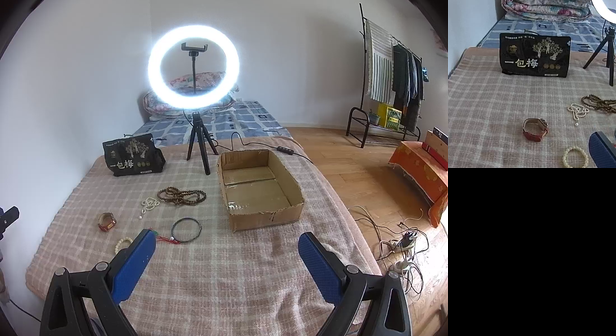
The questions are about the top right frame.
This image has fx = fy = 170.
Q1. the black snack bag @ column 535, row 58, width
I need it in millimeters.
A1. Looks like 144 mm.

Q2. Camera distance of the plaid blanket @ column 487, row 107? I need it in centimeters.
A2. About 46.3 cm from the camera.

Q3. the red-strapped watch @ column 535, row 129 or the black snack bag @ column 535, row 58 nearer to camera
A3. I'd say the red-strapped watch.

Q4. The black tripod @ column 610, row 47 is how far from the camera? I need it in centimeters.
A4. Looks like 52.7 cm.

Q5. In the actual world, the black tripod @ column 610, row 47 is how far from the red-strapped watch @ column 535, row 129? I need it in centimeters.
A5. About 39.0 cm apart.

